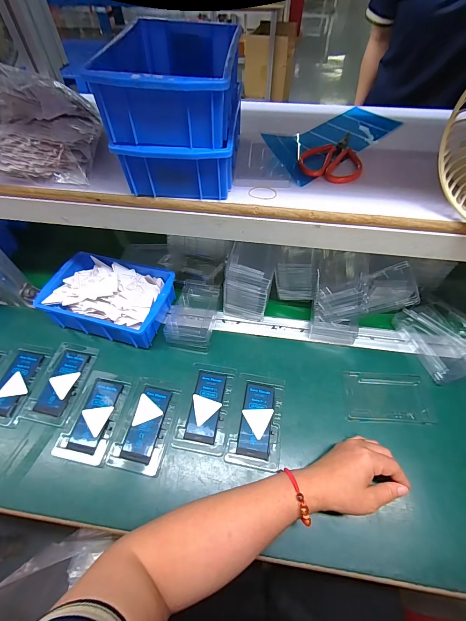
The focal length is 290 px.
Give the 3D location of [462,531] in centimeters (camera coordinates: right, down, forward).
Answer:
(28.4, 27.4, 36.0)

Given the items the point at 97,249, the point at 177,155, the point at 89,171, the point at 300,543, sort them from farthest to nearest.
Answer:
the point at 97,249 → the point at 89,171 → the point at 300,543 → the point at 177,155

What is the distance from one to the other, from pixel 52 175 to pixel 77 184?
3.3 cm

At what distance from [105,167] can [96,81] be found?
146 mm

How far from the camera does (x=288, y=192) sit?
36.7 centimetres

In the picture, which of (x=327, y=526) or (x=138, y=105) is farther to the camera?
(x=327, y=526)

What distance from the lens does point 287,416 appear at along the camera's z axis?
42.8 cm

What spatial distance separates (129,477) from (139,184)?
37.1 centimetres

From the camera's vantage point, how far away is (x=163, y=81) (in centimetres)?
25.3

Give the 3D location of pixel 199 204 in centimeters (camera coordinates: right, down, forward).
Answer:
(-4.2, -13.2, 36.2)

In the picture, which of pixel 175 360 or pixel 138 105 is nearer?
pixel 138 105

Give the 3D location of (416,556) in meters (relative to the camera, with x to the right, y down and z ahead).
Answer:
(0.218, 0.293, 0.347)

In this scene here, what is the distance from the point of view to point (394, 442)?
0.414 m

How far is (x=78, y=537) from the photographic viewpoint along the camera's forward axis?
1.970 ft

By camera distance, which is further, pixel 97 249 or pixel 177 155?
pixel 97 249

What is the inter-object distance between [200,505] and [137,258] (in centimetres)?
44.3

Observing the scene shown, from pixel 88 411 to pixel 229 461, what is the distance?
0.221 meters

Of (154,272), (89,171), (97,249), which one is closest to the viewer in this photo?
(89,171)

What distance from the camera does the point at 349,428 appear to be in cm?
42.3

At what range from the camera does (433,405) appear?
0.436 metres

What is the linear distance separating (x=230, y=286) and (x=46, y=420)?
0.347 meters

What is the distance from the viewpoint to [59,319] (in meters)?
0.508

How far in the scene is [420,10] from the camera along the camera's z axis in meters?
0.667
